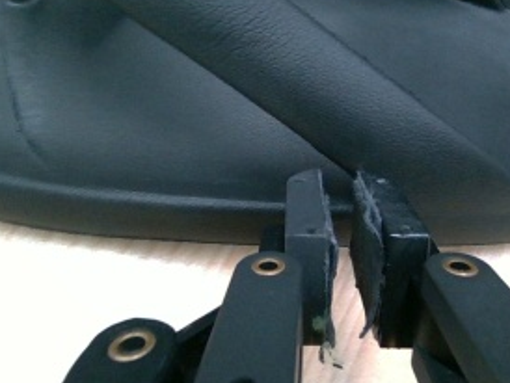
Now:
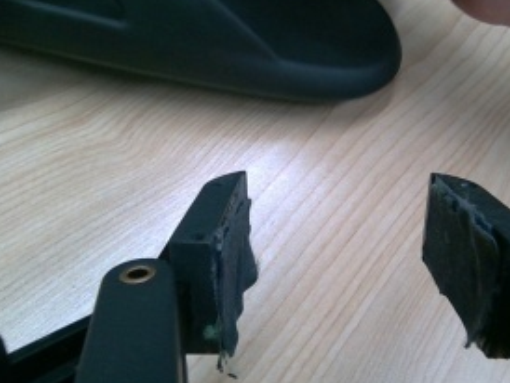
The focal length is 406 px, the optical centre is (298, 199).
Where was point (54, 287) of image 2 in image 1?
out of view
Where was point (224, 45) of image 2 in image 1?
out of view
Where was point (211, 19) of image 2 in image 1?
out of view
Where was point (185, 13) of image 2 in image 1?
out of view
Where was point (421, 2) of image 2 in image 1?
out of view
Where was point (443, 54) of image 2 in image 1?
out of view
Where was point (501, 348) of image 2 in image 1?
on the gripper
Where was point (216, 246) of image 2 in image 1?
on the gripper
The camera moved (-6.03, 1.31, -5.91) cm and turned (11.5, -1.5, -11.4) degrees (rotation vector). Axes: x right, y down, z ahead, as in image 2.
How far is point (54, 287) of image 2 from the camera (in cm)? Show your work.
In image 1: out of view, so can't triangulate
Estimated depth ≈ 13.9 cm
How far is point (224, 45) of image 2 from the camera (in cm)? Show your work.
In image 1: out of view, so can't triangulate
Estimated depth ≈ 16.7 cm
